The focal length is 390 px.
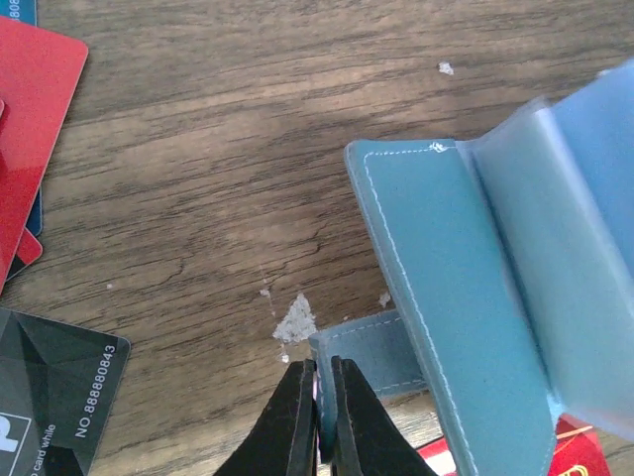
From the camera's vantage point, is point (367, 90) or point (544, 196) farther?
point (367, 90)

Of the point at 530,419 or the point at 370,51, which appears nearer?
the point at 530,419

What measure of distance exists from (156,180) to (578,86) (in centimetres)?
16.9

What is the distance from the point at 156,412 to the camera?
0.387 ft

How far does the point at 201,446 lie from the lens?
119 mm

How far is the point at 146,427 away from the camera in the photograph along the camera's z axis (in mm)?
117

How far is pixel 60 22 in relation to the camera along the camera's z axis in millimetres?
126

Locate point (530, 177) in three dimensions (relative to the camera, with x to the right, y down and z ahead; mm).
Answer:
(53, -16, 97)

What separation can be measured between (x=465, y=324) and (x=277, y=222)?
0.067m

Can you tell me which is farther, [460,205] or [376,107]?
[376,107]

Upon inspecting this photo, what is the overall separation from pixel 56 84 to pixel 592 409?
179 mm

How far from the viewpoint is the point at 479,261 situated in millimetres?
105

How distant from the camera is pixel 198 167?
128 mm

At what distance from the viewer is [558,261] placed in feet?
0.314

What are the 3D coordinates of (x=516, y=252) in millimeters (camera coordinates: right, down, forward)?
(55, 3, 108)

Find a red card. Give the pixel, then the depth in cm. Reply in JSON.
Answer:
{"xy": [30, 139], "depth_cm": 11.8}

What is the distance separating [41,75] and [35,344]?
83 mm

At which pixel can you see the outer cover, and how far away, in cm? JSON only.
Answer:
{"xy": [446, 298], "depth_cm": 9.8}

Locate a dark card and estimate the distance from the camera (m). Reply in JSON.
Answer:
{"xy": [50, 407], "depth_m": 0.113}

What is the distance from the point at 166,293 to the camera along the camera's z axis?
4.82 inches
